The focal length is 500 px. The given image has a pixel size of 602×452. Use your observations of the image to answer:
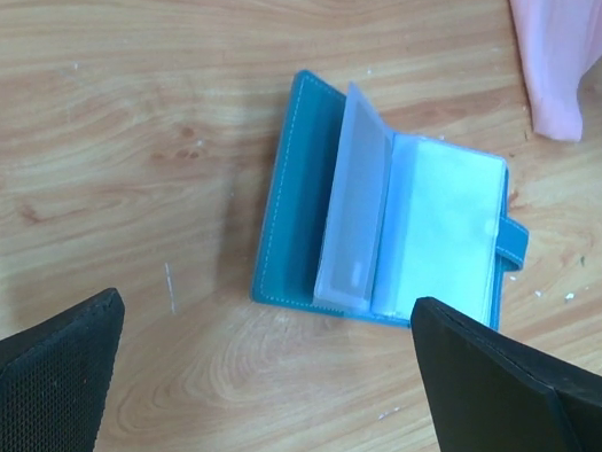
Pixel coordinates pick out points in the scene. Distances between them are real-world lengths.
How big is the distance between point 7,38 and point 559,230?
318 mm

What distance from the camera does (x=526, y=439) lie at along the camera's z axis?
8.5cm

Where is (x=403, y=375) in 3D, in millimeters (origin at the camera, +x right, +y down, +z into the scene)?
(53, 79, 261)

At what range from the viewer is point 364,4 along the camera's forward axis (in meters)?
0.280

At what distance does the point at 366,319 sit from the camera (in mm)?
252

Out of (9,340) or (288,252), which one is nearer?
(9,340)

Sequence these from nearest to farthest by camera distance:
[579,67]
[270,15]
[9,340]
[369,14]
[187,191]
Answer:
1. [9,340]
2. [187,191]
3. [270,15]
4. [369,14]
5. [579,67]

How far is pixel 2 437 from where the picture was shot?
7.9 cm

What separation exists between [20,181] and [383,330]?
18.6cm

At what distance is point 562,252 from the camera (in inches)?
12.46

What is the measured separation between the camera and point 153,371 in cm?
21.2

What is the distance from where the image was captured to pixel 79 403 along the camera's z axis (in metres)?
0.111

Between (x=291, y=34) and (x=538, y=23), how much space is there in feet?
0.530

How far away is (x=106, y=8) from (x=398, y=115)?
0.520 feet

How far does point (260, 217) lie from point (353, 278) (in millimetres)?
53

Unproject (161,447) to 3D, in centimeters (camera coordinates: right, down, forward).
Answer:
(-6.1, 9.7, 20.9)

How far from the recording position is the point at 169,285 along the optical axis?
0.720 feet

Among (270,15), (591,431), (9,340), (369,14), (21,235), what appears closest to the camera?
(591,431)

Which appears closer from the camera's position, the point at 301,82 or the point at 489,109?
the point at 301,82

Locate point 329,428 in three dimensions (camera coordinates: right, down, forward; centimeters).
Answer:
(1.4, 10.0, 24.1)

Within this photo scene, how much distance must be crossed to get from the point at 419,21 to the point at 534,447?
264mm

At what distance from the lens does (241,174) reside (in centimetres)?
23.9

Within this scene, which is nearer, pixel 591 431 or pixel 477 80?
pixel 591 431
